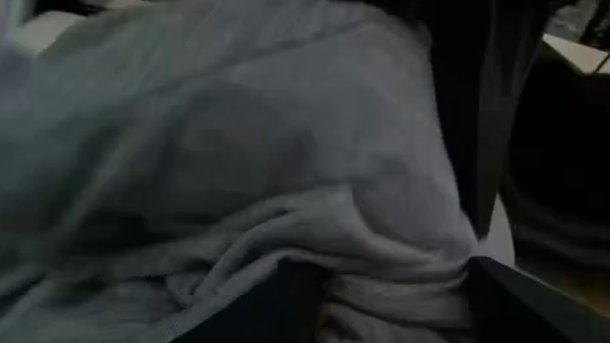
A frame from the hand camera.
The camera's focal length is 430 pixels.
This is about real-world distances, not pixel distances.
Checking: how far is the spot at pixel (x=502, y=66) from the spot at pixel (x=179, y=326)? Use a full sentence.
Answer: The distance separating the spot at pixel (x=502, y=66) and the spot at pixel (x=179, y=326) is roughly 10.2 centimetres.
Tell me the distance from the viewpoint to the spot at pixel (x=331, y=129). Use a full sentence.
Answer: The scene depth at the spot at pixel (x=331, y=129) is 10.3 centimetres.
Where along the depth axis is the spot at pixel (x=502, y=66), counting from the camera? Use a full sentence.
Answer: Measured from the camera, the spot at pixel (x=502, y=66) is 10.5 centimetres away.
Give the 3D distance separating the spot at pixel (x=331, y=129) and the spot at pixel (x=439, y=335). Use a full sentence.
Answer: The spot at pixel (x=331, y=129) and the spot at pixel (x=439, y=335) are 5.7 centimetres apart.
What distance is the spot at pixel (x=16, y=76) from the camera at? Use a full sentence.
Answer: The z-distance from the camera to the spot at pixel (x=16, y=76) is 11.7 centimetres.
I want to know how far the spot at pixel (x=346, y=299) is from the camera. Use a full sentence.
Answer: From the lens, the spot at pixel (x=346, y=299) is about 10.3 centimetres away.
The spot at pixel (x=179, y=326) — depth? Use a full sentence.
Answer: From where the picture was taken, the spot at pixel (x=179, y=326) is about 10.5 centimetres away.
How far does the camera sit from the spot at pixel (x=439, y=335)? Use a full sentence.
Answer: The distance between the camera and the spot at pixel (x=439, y=335) comes out to 10.1 centimetres.
